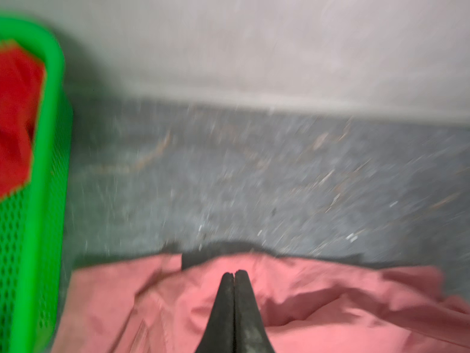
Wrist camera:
Input: If this photo were printed and then turned round through a full circle, which side would the pink cloth near 336,310 be on, right or left?
Output: Right
Input: After a left-right mirror of this image, would the part of the pink cloth near 336,310 sit in the right or left half?
Output: Left
